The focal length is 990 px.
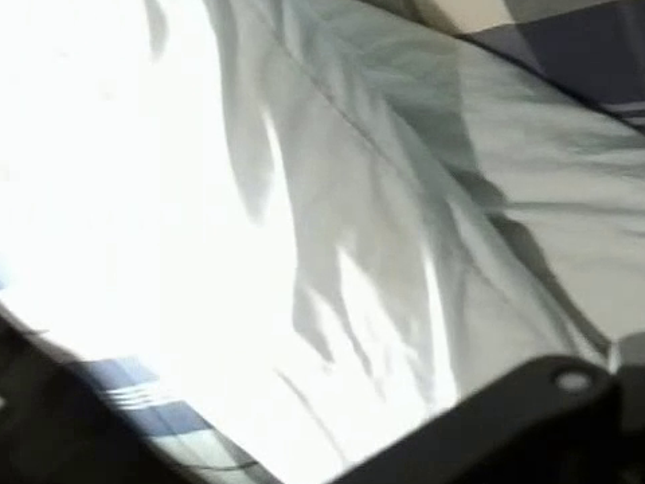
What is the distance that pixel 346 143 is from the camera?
1.731 feet

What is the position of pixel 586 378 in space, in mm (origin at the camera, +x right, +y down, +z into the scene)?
(32, 17, 118)

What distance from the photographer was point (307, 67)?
52.4cm

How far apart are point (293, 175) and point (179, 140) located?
0.07 m

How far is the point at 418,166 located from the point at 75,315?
41.43 inches

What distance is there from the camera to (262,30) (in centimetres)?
51.7

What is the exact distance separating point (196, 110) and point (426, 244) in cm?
13.9

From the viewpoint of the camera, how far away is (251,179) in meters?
0.54

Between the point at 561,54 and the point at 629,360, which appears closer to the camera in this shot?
the point at 629,360

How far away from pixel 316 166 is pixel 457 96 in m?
0.11

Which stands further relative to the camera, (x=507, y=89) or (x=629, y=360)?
(x=507, y=89)

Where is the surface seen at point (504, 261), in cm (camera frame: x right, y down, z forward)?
(10.0, 1.1, 53.5)

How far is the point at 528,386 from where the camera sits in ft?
0.39

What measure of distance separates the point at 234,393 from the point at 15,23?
46.3 cm

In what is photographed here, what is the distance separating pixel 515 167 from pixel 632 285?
0.10m

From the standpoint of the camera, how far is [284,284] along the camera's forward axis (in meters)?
0.57

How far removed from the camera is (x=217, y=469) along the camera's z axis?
5.604 feet

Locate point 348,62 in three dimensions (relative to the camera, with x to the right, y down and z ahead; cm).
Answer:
(1.5, -9.8, 54.2)

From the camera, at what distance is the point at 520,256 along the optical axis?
553 millimetres

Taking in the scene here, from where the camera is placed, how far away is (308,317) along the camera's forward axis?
0.58 metres
